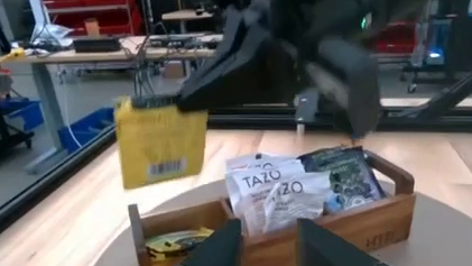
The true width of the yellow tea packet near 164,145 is 6 centimetres.
